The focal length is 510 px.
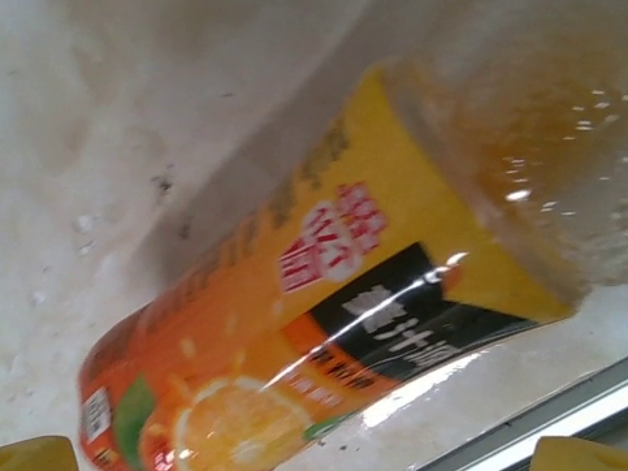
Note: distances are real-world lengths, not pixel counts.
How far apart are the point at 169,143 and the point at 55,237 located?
0.224ft

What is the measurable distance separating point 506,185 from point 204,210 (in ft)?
0.351

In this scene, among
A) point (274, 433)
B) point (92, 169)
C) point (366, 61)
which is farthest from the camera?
point (92, 169)

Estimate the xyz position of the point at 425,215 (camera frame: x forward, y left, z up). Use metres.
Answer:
(0.081, -0.018, 0.003)

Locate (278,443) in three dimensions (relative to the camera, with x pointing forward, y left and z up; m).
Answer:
(0.115, 0.008, -0.048)

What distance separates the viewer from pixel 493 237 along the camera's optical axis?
7.9 centimetres

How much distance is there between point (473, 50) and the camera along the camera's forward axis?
108 millimetres

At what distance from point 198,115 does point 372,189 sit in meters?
0.089

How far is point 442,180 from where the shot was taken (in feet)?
0.263

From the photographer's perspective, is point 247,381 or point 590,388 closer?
point 247,381

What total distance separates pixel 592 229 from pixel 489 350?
7.3cm

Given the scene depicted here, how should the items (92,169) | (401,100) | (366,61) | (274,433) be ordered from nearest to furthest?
(401,100) < (274,433) < (366,61) < (92,169)

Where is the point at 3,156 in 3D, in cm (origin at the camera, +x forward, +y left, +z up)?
(19.1, 11.7, 3.0)

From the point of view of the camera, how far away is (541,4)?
114 millimetres

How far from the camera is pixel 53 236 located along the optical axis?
0.637 feet

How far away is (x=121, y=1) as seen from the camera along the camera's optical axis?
0.155 meters

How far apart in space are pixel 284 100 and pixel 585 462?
113 millimetres

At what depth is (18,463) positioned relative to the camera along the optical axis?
0.074m

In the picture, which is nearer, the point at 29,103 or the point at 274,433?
the point at 274,433

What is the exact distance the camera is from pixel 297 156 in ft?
0.496

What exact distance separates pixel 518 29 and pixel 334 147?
0.162ft

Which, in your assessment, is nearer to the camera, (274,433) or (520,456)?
(274,433)

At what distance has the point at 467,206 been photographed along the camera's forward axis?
0.260ft
